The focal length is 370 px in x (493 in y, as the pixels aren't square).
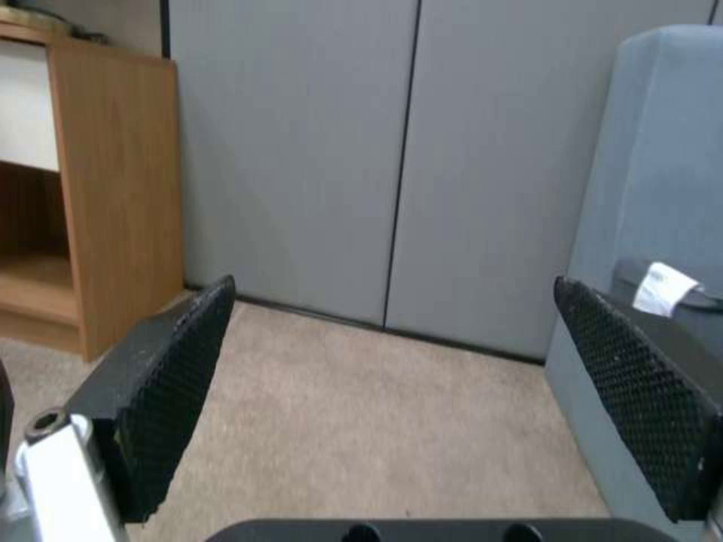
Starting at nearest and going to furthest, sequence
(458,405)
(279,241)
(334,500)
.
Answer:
(334,500)
(458,405)
(279,241)

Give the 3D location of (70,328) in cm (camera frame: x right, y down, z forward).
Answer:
(-58.0, 8.8, 72.6)

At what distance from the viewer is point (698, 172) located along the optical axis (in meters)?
0.58

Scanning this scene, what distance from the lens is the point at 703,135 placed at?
0.57 meters

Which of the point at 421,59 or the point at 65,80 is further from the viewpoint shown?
the point at 421,59

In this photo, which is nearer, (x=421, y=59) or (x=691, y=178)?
(x=691, y=178)

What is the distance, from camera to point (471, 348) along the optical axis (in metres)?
0.92

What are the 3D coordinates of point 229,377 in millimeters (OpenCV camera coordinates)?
(-257, 157, 712)

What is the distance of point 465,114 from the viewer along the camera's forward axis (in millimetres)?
782

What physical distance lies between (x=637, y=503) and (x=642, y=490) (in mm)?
17

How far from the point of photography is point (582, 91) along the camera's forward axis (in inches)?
28.91

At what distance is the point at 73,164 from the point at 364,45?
22.35 inches

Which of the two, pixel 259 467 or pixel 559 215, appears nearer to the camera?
pixel 259 467

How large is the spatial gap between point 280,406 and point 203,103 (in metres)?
0.57

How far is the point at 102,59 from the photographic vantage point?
0.66 metres

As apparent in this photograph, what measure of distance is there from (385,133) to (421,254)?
22.8 centimetres

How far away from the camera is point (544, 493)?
587 millimetres

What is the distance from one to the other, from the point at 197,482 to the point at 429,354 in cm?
54.5

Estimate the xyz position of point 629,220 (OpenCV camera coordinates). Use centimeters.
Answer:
(45.5, -6.2, 61.4)

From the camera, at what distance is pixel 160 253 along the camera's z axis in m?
0.88

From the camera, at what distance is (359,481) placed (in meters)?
0.56

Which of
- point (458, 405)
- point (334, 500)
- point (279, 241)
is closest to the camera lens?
point (334, 500)

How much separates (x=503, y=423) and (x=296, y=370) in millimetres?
422
